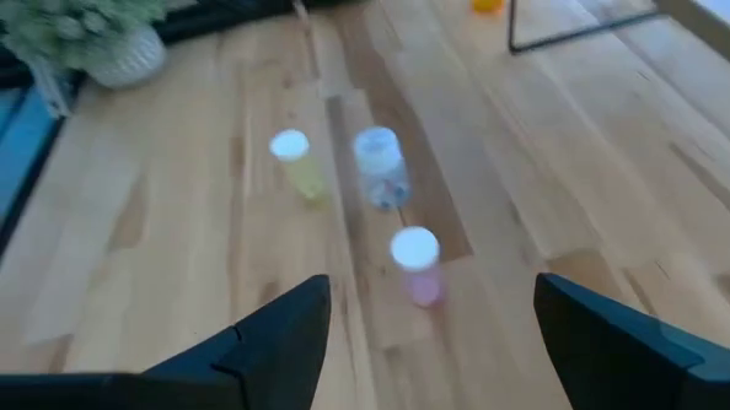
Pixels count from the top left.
(1) Which side of the yellowish bottle seen at (290, 141) would I tap, right or left as seen in the image, to move it farther from the white cap seen at (413, 243)?
Solution: Right.
(2) When laying out callouts, which side of the yellowish bottle seen at (290, 141), left or right, is nearer the gripper?
Solution: Right.
